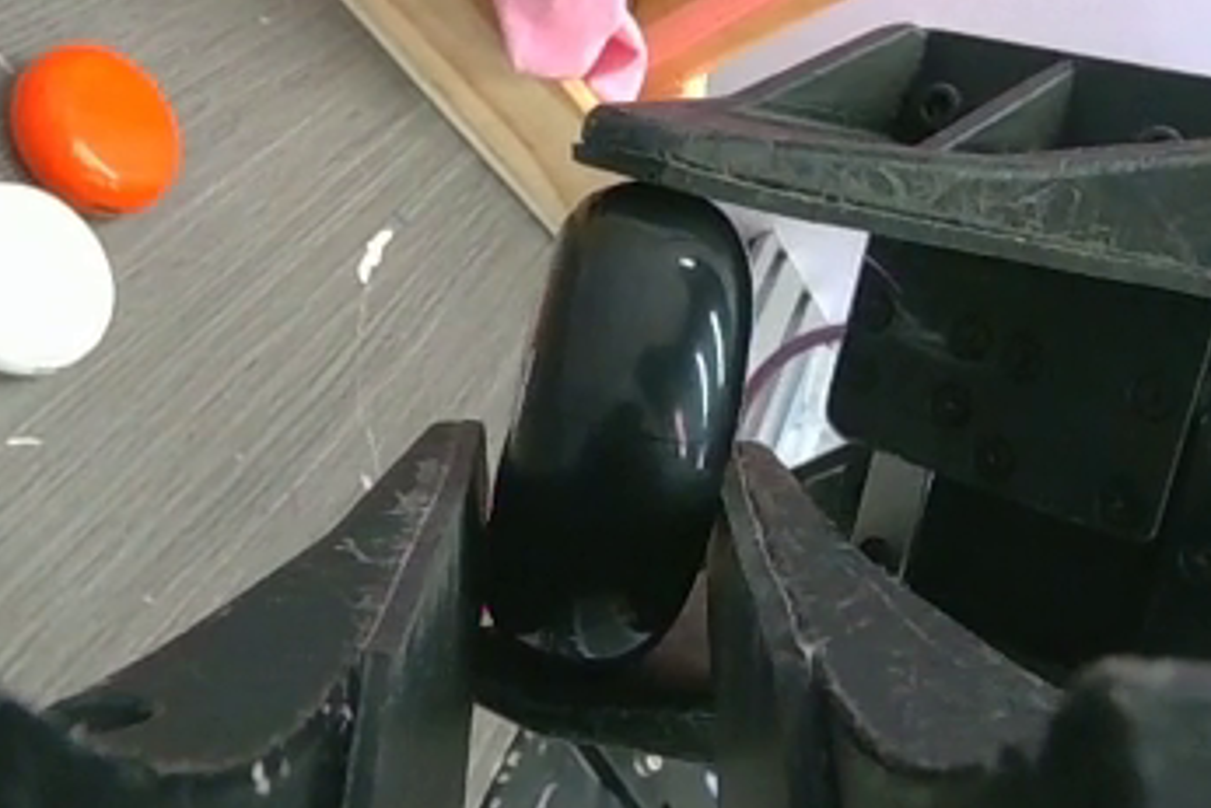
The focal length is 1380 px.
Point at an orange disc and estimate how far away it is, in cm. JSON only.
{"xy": [96, 124], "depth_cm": 37.2}
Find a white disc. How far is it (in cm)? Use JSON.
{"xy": [19, 281], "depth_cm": 33.5}
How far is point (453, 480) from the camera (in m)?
0.123
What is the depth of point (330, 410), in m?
0.438
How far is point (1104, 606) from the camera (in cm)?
18.6
